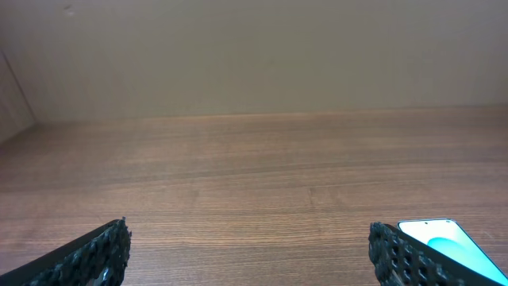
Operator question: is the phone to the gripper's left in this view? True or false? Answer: false
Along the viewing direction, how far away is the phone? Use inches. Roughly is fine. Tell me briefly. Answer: About 11 inches.
